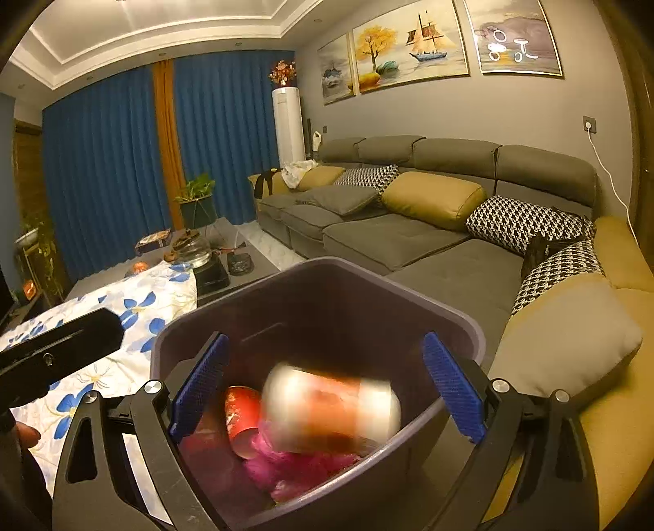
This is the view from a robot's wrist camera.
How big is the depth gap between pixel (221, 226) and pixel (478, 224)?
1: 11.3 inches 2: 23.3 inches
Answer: 2
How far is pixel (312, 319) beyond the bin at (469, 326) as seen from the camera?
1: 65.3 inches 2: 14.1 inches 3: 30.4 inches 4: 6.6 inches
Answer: 4
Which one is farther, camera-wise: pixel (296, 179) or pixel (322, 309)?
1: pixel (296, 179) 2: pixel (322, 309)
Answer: 1
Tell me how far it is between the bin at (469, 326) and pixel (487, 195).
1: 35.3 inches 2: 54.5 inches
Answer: 2
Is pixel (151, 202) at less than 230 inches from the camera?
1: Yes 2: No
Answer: 1
